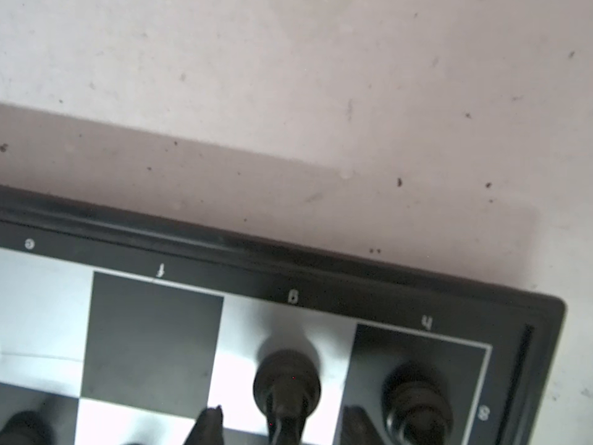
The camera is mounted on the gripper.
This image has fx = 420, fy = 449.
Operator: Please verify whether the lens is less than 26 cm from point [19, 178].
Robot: Yes.
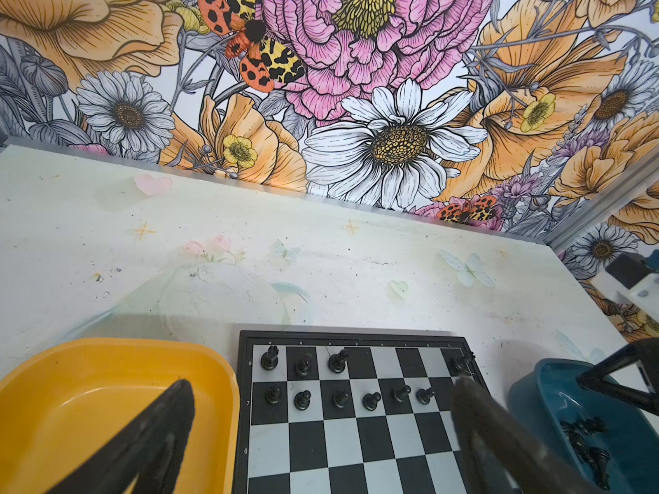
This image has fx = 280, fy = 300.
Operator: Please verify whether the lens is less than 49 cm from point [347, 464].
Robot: Yes.
